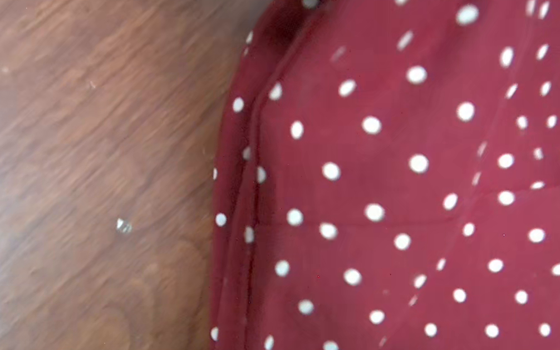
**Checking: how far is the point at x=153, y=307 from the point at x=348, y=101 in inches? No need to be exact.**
3

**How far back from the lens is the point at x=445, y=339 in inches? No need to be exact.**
5

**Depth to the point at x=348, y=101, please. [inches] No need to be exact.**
4

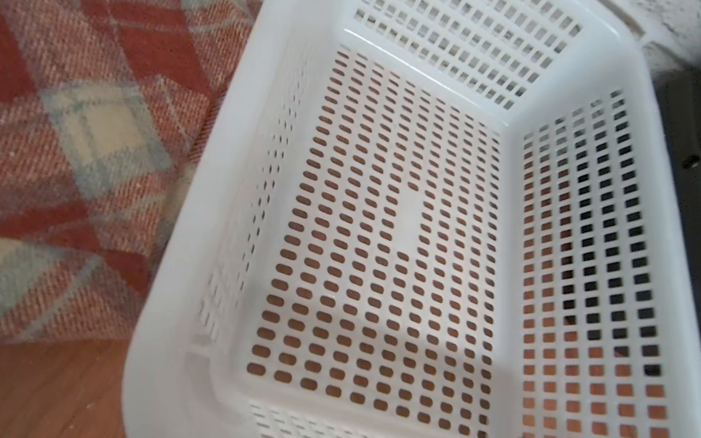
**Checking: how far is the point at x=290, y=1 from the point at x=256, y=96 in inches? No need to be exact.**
2

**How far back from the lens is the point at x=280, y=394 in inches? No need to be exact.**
8

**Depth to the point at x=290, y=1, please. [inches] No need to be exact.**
6

